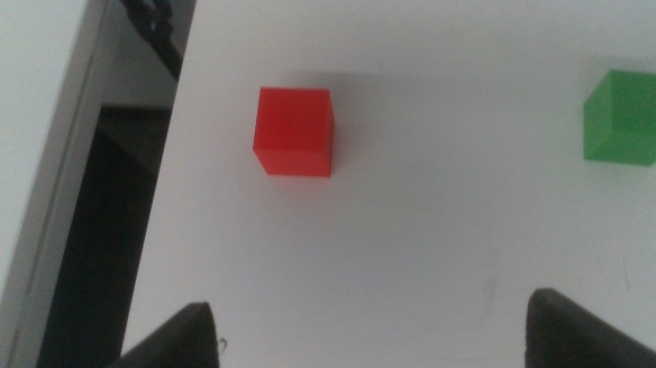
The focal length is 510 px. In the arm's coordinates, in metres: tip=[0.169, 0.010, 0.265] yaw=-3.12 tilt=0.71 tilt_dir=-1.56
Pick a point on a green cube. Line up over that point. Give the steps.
Green cube: pixel (635, 116)
Going straight down, the gripper lands at: (368, 367)
Gap right in the picture ≈ 0.183 m
Gap up in the picture ≈ 0.156 m
Picture right, in the arm's axes = (cos(yaw), sin(yaw)) = (cos(-3.12), sin(-3.12)) = (-1.000, -0.022)
Picture up, in the arm's axes = (-sin(yaw), cos(yaw)) = (0.022, -1.000)
Move = gap right × picture right + gap up × picture up = 0.183 × (-1.000, -0.022) + 0.156 × (0.022, -1.000) = (-0.180, -0.160) m
Target = tip + move = (0.169, 0.010) + (-0.180, -0.160) = (-0.011, -0.150) m
Length of the move = √((-0.180)² + (-0.160)²) = 0.241 m
Lined up already (within 0.02 m)? 0.241 ≥ 0.02, so no
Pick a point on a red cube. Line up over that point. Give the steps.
Red cube: pixel (294, 130)
Going straight down, the gripper lands at: (368, 367)
Gap right in the picture ≈ -0.047 m
Gap up in the picture ≈ 0.154 m
Picture right, in the arm's axes = (cos(yaw), sin(yaw)) = (cos(-3.12), sin(-3.12)) = (-1.000, -0.022)
Picture up, in the arm's axes = (-sin(yaw), cos(yaw)) = (0.022, -1.000)
Move = gap right × picture right + gap up × picture up = -0.047 × (-1.000, -0.022) + 0.154 × (0.022, -1.000) = (0.050, -0.153) m
Target = tip + move = (0.169, 0.010) + (0.050, -0.153) = (0.219, -0.143) m
Length of the move = √(0.050² + (-0.153)²) = 0.161 m
Lined up already (within 0.02 m)? 0.161 ≥ 0.02, so no
